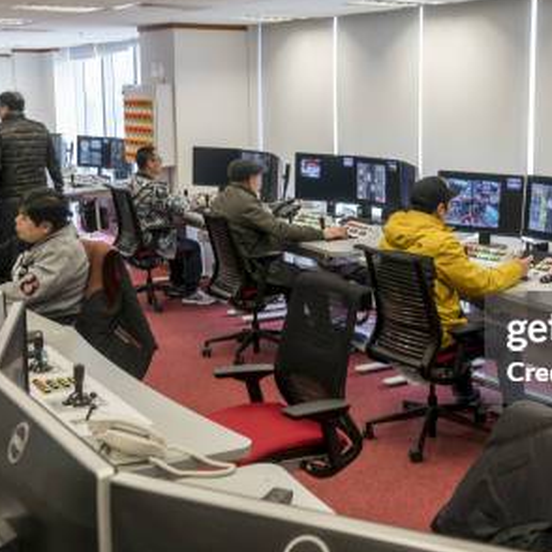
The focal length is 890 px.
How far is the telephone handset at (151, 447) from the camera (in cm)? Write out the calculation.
Endpoints: (90, 435), (237, 466)
Physical size: about 31.7 cm
Size in the image = sqrt((237 - 90)^2 + (466 - 435)^2) = 150 px
Depth = focal length * physical size / size in the image = 890 * 31.7 / 150 = 188.1 cm
